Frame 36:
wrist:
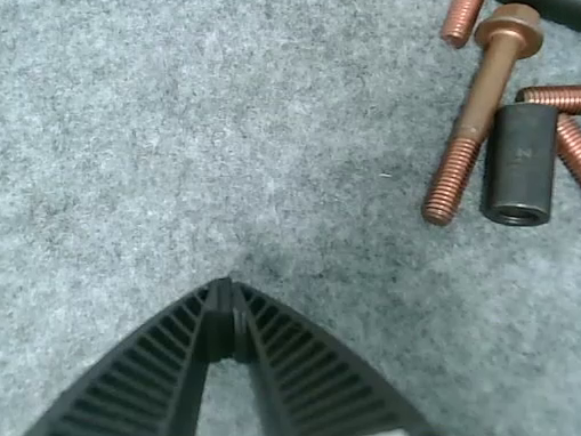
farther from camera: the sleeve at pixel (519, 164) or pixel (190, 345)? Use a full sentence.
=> Depth comparison of the sleeve at pixel (519, 164) and pixel (190, 345): the farther is the sleeve at pixel (519, 164).
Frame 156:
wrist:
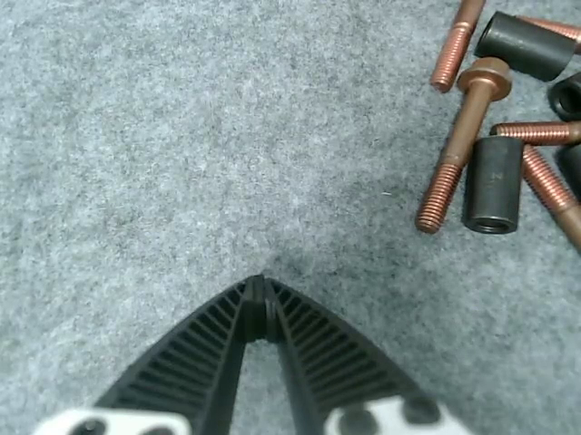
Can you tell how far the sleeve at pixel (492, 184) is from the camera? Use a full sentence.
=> From where the picture was taken, the sleeve at pixel (492, 184) is about 15.0 cm away.
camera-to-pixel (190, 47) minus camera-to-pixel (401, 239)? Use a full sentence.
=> Along the optical axis, pixel (190, 47) lies beyond pixel (401, 239) by 2.6 cm.
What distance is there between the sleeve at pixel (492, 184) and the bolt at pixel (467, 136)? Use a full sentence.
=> The sleeve at pixel (492, 184) and the bolt at pixel (467, 136) are 2.2 cm apart.
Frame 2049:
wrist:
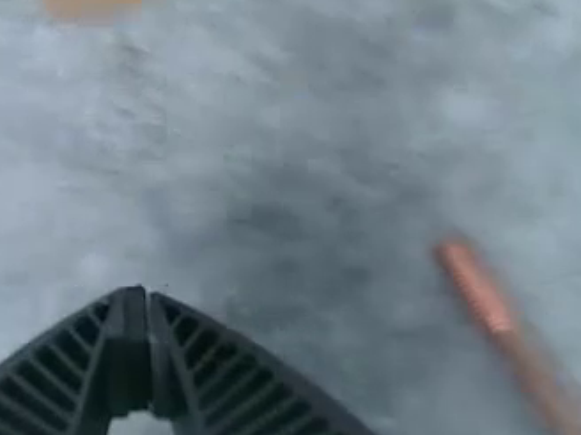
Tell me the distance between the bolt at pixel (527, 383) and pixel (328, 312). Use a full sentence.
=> The estimated distance from pixel (328, 312) to the bolt at pixel (527, 383) is 4.9 cm.
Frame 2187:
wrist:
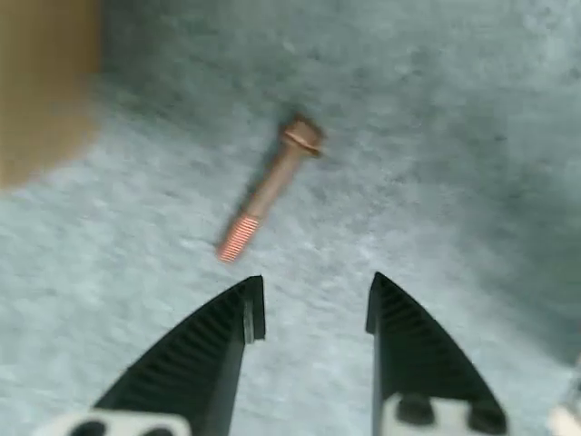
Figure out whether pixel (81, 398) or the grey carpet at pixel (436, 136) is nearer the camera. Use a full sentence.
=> Between the grey carpet at pixel (436, 136) and pixel (81, 398), the one more in the foreground is the grey carpet at pixel (436, 136).
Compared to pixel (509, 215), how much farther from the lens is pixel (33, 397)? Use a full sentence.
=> Pixel (33, 397) is more remote from the camera than pixel (509, 215) by 5.0 cm.
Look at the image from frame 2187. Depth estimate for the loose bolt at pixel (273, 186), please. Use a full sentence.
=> Along the camera's viewing axis, the loose bolt at pixel (273, 186) is 18.2 cm out.
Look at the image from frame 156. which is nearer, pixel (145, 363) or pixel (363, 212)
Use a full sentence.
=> Looking at pixel (145, 363) and pixel (363, 212), what sits nearer the lens is pixel (145, 363).
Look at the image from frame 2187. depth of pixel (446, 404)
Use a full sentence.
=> Measured from the camera, pixel (446, 404) is 7.8 cm away.
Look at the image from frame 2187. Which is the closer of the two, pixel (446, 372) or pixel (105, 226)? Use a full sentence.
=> Of the two, pixel (446, 372) and pixel (105, 226), the one nearest the camera is pixel (446, 372).
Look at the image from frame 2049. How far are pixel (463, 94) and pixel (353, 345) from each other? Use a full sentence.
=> The distance of pixel (463, 94) from pixel (353, 345) is about 7.9 cm.
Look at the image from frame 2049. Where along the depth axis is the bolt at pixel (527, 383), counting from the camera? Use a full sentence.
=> The estimated depth of the bolt at pixel (527, 383) from the camera is 20.2 cm.
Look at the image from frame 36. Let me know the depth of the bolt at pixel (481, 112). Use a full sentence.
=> The distance between the lens and the bolt at pixel (481, 112) is 16.2 cm.
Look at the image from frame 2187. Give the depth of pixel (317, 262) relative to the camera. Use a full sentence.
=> The estimated depth of pixel (317, 262) from the camera is 19.6 cm.
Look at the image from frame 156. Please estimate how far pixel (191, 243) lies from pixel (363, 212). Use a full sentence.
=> The estimated distance from pixel (363, 212) to pixel (191, 243) is 6.9 cm.
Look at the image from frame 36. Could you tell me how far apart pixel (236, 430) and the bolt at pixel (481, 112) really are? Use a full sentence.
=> The real-world distance between pixel (236, 430) and the bolt at pixel (481, 112) is approximately 12.0 cm.
